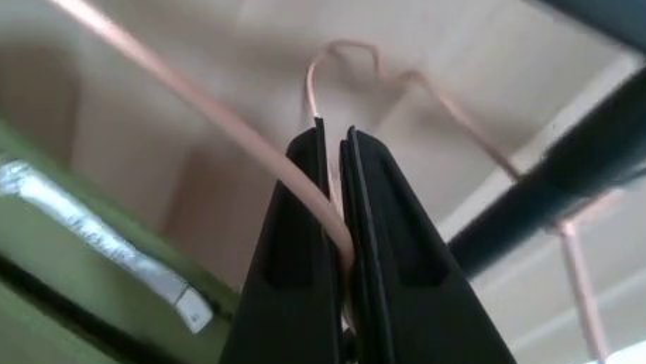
**Question:** The surface at [96, 141] and the surface at [285, 28]: distance (cm)?
**Answer:** 20.7 cm

**Question:** Estimate depth: the surface at [96, 141]. I need it in cm.
**Answer:** 40.5 cm

**Question:** Give me the depth of the surface at [186, 2]. I need it in cm.
**Answer:** 30.9 cm

**Question:** distance from camera to the surface at [285, 28] (cm)?
**Answer:** 33.2 cm

